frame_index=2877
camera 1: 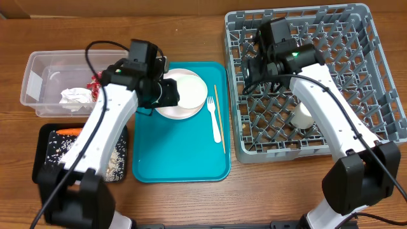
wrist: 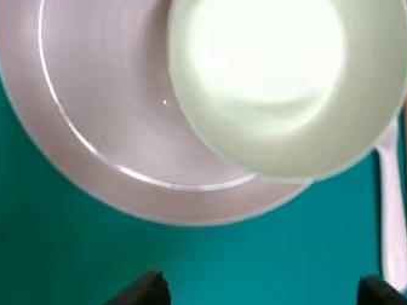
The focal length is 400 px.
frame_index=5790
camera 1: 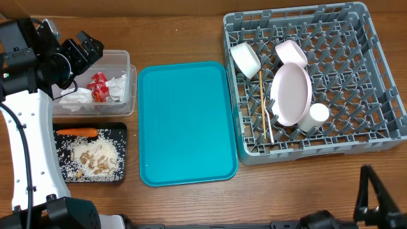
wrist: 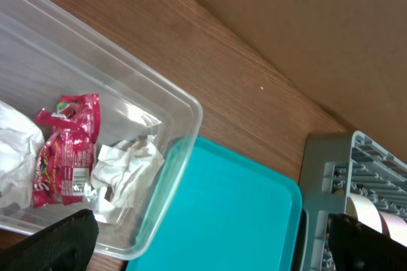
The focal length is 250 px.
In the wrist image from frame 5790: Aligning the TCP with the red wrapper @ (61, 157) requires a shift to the left.
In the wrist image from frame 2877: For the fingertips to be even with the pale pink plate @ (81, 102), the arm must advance 11.4 cm.
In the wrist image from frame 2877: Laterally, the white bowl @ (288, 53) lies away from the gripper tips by 1.4 cm right.
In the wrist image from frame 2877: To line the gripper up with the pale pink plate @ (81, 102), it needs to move 9.0 cm left.
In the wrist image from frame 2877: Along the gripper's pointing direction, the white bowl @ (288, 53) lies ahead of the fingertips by 15.4 cm.
